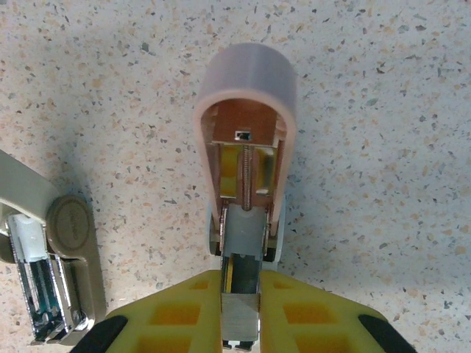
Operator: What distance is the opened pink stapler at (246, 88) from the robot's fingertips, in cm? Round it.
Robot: 6 centimetres.
